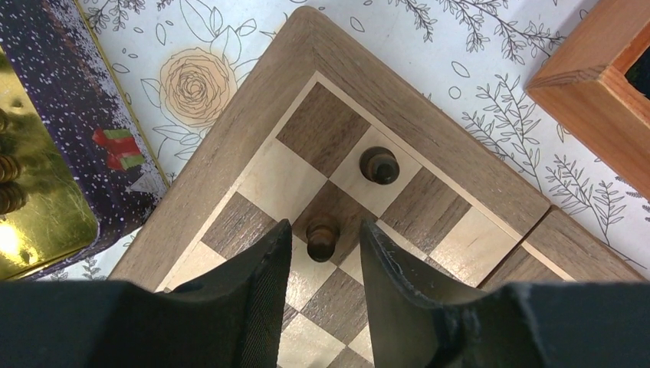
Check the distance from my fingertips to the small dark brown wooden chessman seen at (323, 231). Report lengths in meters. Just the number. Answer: 0.016
